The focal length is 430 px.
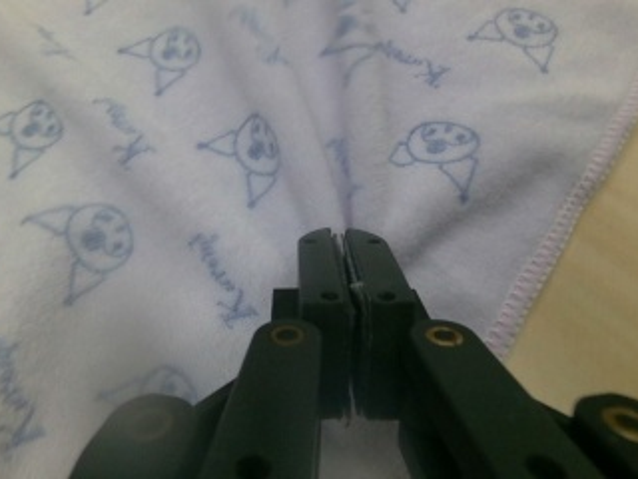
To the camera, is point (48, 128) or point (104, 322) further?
point (48, 128)

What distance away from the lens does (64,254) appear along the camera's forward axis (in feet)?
0.364

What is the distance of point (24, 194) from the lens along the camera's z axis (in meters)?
0.129

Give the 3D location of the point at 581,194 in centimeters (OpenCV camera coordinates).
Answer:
(6.3, -1.1, 10.6)

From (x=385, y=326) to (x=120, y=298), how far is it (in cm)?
6.8

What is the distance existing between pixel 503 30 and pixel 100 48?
0.146 metres

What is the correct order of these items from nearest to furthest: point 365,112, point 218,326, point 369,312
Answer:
point 369,312, point 218,326, point 365,112

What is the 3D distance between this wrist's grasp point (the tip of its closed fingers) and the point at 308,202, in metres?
0.018

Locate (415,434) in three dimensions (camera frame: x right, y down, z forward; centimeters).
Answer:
(1.6, 3.1, 7.1)

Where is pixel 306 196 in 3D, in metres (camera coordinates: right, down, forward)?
(-0.004, -0.011, 0.116)

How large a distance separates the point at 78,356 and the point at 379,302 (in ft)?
0.239

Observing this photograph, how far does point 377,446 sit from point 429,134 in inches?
3.22

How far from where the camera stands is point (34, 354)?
9.7 cm

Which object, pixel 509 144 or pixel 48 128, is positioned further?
pixel 48 128

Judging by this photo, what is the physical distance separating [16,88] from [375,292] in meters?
0.161

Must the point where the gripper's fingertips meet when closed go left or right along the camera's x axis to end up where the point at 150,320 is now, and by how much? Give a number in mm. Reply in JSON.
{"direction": "left", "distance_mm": 44}

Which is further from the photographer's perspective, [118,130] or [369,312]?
[118,130]

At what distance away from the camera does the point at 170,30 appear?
0.540 ft

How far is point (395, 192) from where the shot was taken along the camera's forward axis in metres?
0.113

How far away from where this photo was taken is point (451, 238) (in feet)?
0.350

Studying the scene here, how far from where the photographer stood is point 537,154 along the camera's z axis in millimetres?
113

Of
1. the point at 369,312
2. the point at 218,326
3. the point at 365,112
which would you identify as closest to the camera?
the point at 369,312

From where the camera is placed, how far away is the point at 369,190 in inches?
4.52

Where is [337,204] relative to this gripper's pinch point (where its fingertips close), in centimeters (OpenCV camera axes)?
(0.1, -1.6, 0.1)

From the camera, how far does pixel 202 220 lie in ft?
0.381

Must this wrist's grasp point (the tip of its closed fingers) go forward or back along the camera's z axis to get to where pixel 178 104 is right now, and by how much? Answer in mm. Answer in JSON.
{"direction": "forward", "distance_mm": 33}
